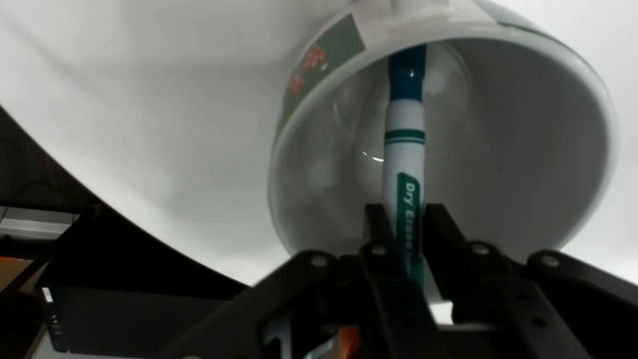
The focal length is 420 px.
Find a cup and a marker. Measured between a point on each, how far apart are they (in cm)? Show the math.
Cup: at (535, 134), depth ≈ 17.3 cm
Marker: at (403, 117), depth ≈ 17.2 cm
Gap across the image ≈ 5.5 cm
Depth gap = 17.3 − 17.2 = 0.1 cm
Distance = √(gap across the image² + depth gap²) = √(5.5² + 0.1²) = 5.5 cm
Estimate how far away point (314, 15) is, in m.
0.199
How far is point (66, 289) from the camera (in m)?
0.732
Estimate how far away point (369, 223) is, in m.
0.152
